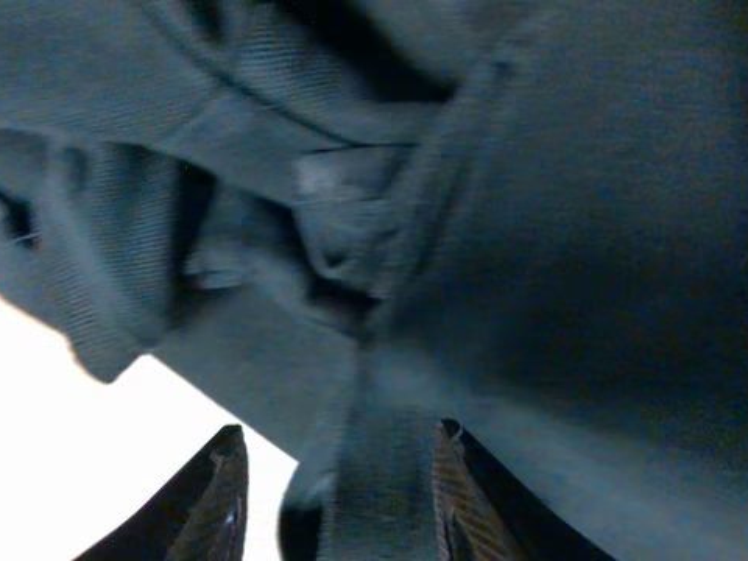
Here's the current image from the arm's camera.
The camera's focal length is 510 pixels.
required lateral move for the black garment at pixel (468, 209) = right
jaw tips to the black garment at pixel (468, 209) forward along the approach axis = 0.032 m
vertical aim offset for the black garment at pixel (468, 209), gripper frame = 0.040 m up
